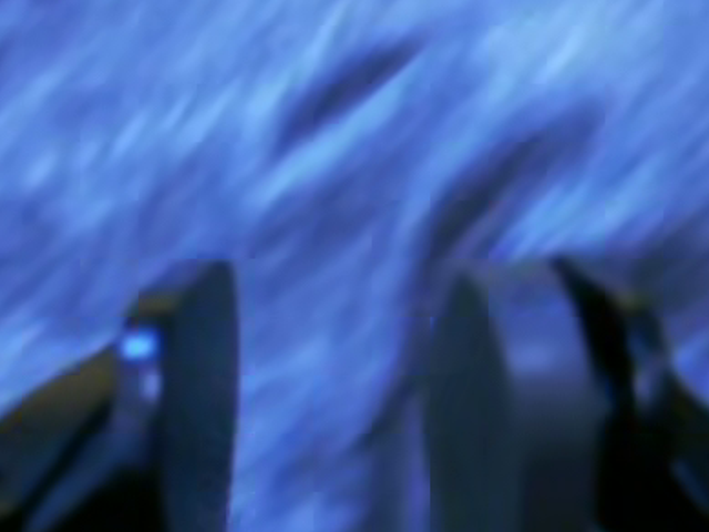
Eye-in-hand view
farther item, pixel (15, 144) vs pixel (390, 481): pixel (15, 144)
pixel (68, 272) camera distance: 20.0 cm
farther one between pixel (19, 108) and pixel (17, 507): pixel (19, 108)
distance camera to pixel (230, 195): 20.2 cm
